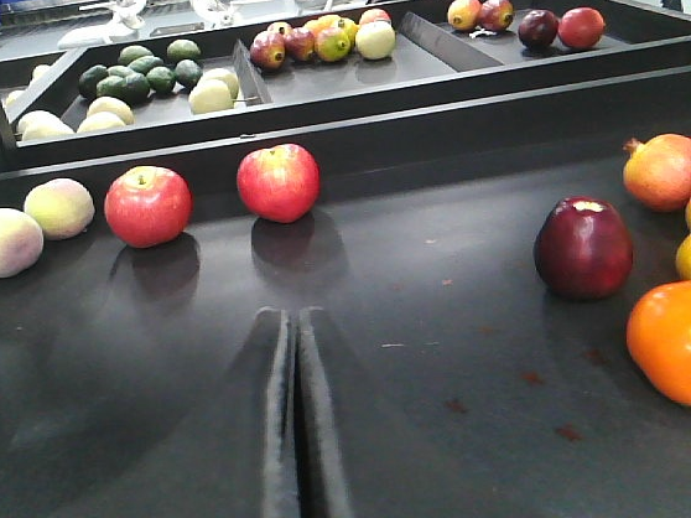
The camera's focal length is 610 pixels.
Report the distance the orange at x=659, y=322 lies ahead of the fingertips along the gripper's heading. -> 258 mm
How far laterally do the gripper fingers have to travel to be aligned with the orange at x=659, y=322? -> right by 254 mm
